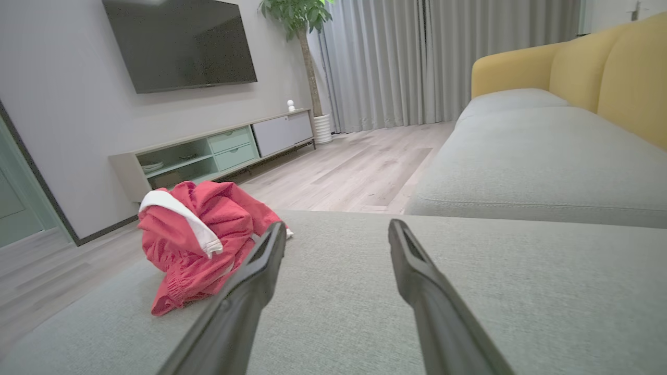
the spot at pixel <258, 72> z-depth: 277 centimetres
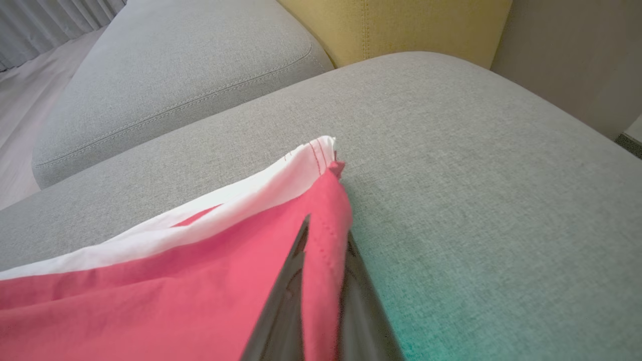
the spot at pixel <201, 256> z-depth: 14 centimetres
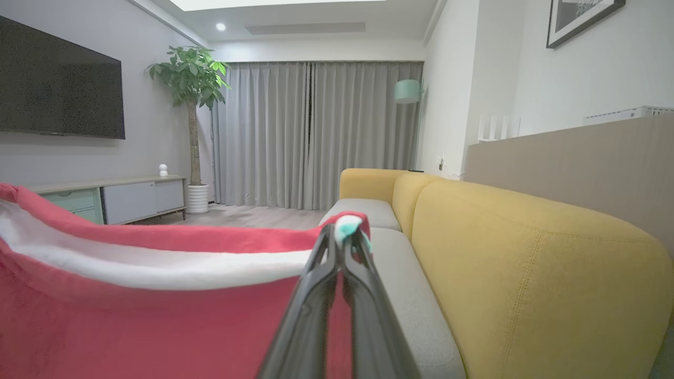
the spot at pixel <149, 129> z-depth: 270 centimetres
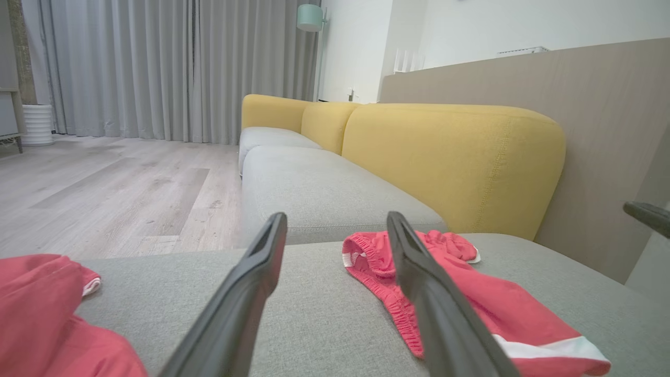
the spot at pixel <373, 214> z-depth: 68 centimetres
